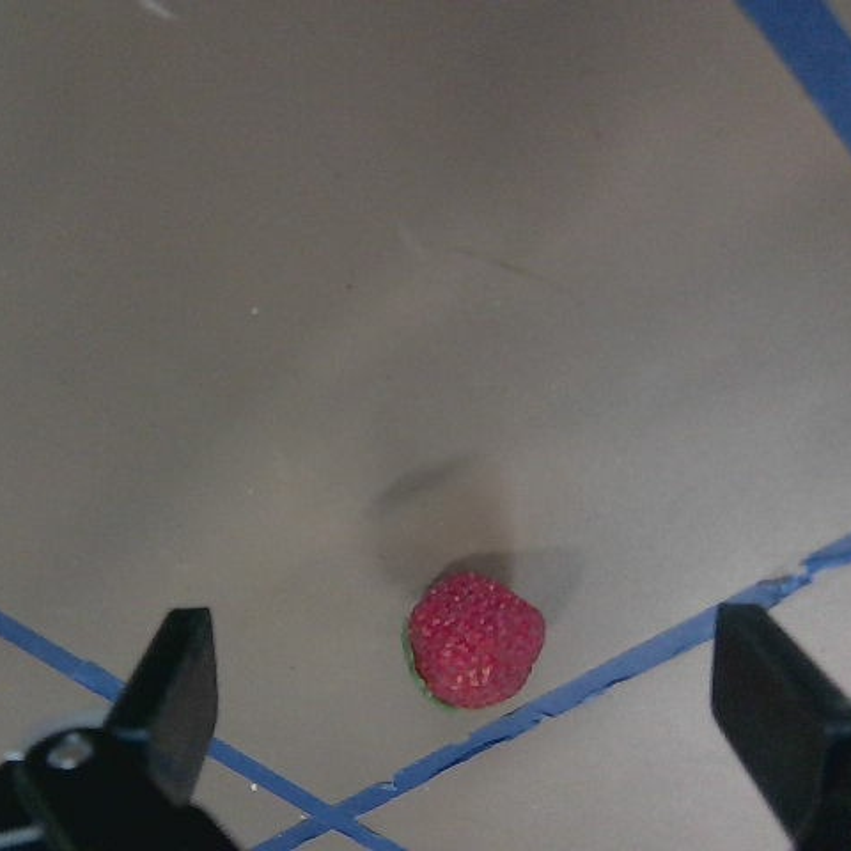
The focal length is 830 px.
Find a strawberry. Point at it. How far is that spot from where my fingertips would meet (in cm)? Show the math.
Where the fingertips would meet: at (460, 624), depth ≈ 15.9 cm
Strawberry: at (476, 633), depth ≈ 18.7 cm
Forward = object depth − fingertip depth = 18.7 − 15.9 = 2.8 cm
Right of the fingertips ≈ 0.6 cm
Down from the fingertips ≈ 0.9 cm
Total distance = √(forward² + right² + down²) = √(2.8² + 0.6² + 0.9²) = 3.0 cm
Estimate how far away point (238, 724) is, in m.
0.251
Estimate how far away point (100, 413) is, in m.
0.188
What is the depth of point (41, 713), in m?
0.256
